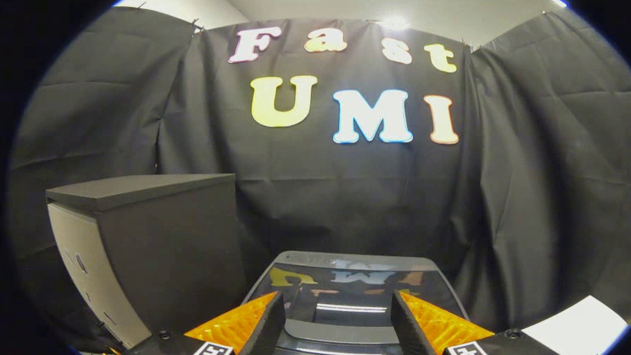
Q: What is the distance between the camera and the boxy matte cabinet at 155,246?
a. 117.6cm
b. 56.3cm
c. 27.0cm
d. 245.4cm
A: c. 27.0cm
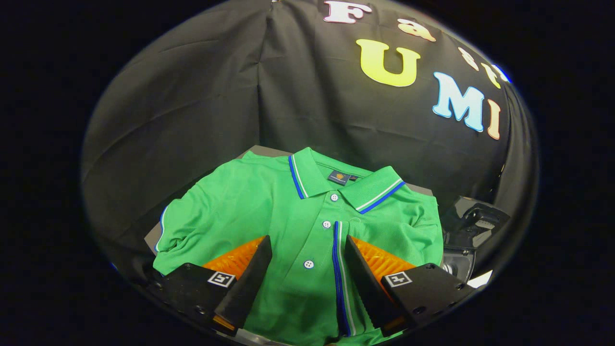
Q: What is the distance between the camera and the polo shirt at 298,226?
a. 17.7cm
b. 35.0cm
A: a. 17.7cm
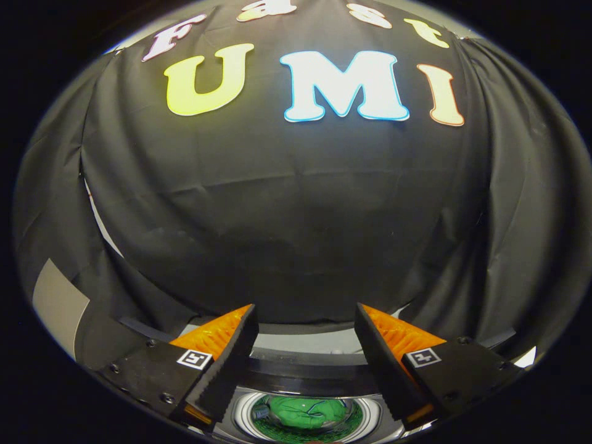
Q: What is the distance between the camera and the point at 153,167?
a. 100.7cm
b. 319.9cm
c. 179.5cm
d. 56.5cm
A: d. 56.5cm
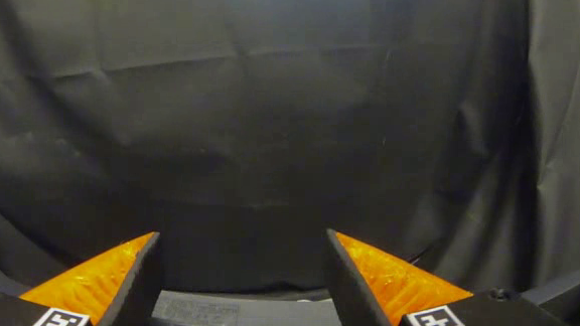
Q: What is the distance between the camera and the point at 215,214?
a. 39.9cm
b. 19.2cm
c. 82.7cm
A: c. 82.7cm
